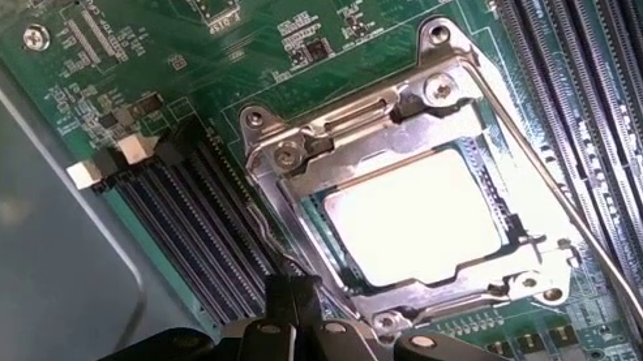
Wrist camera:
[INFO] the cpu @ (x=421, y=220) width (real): 1.7 inches
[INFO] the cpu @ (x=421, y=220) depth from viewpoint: 5.9 inches
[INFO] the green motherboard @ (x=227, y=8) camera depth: 5.5 inches
